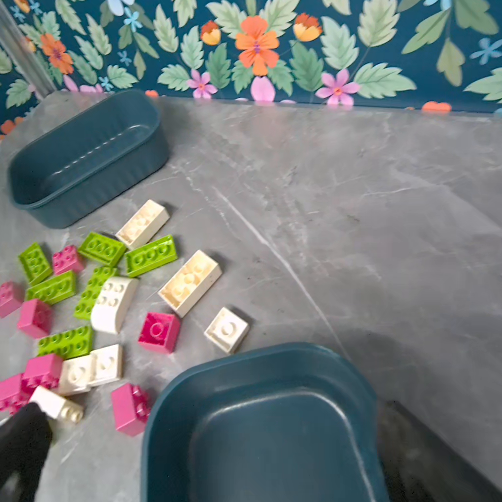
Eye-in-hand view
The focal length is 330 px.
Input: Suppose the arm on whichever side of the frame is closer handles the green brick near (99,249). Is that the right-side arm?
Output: No
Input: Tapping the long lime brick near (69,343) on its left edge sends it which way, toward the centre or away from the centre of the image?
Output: Toward the centre
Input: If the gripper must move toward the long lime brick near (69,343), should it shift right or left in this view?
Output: Left
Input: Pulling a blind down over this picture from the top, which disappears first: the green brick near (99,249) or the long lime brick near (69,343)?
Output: The green brick
